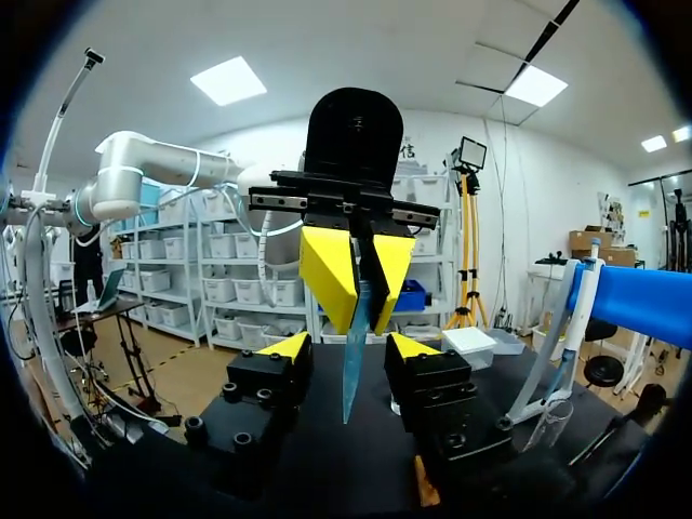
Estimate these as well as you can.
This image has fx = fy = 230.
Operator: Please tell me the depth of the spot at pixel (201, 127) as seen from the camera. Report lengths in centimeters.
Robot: around 216.1cm
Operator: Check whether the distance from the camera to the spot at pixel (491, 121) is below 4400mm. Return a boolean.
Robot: true
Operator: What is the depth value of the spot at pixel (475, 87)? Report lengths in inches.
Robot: around 63.1in
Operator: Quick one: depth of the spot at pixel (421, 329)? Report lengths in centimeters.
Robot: around 186.4cm
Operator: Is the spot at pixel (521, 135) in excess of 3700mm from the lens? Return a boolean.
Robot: false
